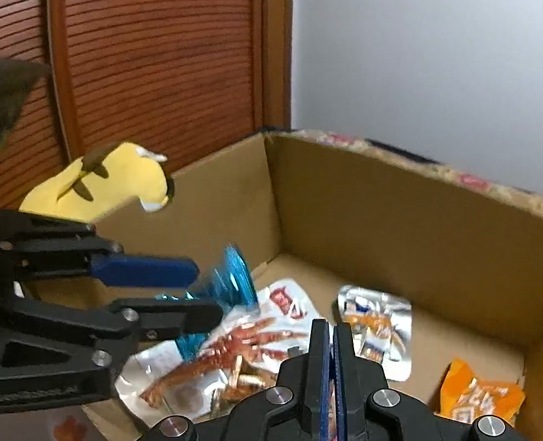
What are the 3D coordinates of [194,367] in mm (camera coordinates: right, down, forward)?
(-56, 99, 214)

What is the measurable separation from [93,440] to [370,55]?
6.766 feet

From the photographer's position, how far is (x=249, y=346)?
9.19 inches

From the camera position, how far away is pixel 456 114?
5.256 ft

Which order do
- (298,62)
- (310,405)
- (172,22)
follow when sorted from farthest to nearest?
(298,62), (172,22), (310,405)

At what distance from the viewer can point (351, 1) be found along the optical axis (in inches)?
64.97

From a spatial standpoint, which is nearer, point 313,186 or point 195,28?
point 313,186

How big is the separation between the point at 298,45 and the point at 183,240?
6.957 feet

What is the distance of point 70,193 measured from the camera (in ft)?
2.105

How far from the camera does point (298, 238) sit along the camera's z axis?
32.7 centimetres

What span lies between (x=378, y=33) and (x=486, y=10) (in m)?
0.641

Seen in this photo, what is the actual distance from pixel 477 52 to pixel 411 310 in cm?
173.7

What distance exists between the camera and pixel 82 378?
0.276ft

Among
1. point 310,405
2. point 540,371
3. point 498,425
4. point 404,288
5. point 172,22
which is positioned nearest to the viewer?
point 498,425

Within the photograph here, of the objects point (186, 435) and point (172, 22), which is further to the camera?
point (172, 22)

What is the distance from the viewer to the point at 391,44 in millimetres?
1645

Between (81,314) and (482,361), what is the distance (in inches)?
10.68

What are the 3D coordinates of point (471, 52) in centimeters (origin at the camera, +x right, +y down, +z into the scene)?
(99.8, -91.8, 138.5)

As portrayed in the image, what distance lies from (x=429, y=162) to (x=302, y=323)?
111.6 centimetres

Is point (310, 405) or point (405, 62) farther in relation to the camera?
point (405, 62)

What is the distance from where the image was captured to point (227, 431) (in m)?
0.066

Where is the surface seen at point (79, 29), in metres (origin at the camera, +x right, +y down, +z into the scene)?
(-0.461, -0.438, 0.593)

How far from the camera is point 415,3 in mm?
1432
